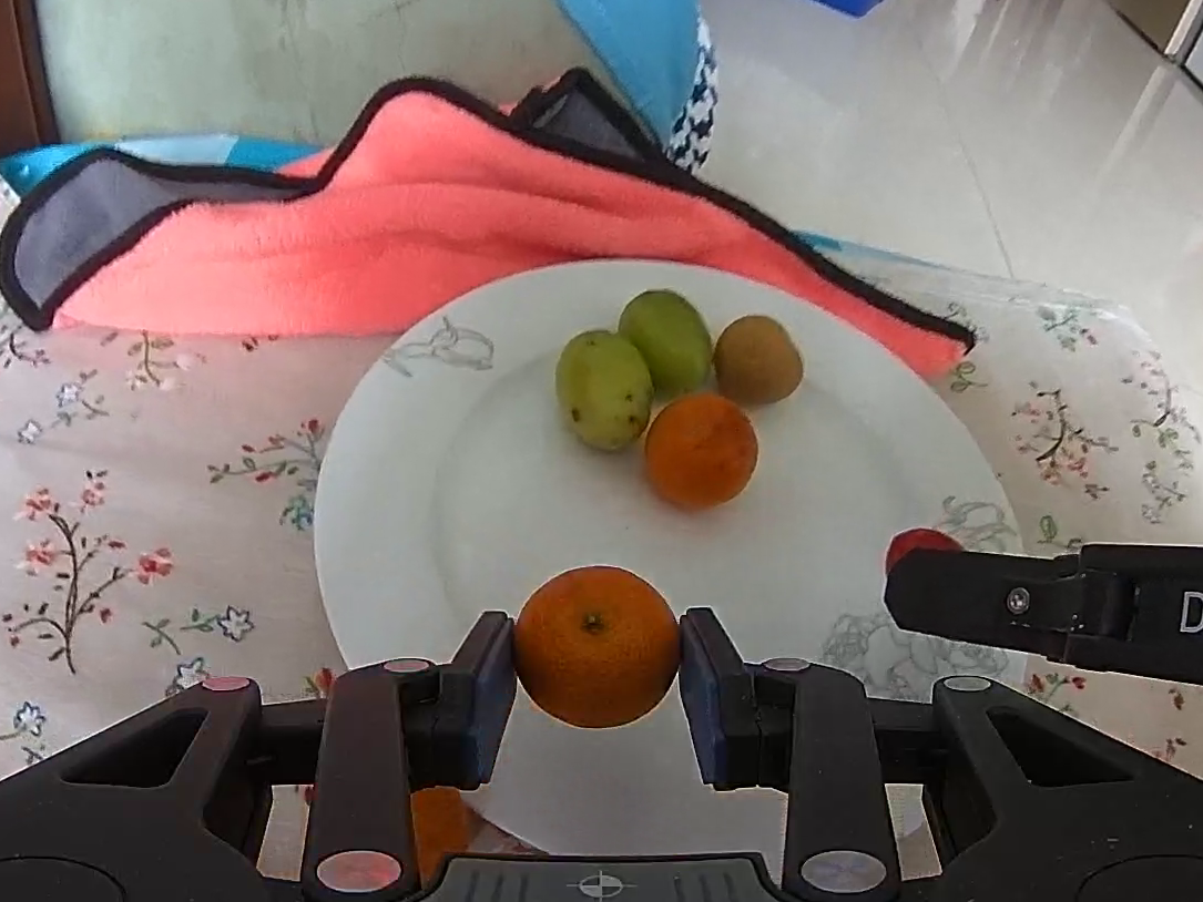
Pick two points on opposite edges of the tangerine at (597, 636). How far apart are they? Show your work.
Real span ≈ 2.9 cm
Edge pixels: (597, 566), (597, 728)
Apparent span = 728 − 566 = 162 px
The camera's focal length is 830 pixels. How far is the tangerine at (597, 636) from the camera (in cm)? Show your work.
Depth = focal length × real span / apparent span = 830 × 2.9 / 162 = 14.9 cm
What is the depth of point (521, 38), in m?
0.305
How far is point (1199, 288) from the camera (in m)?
1.143
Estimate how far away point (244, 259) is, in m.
0.243
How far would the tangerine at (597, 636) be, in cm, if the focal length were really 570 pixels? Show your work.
Depth = focal length × real span / apparent span = 570 × 2.9 / 162 = 10.2 cm
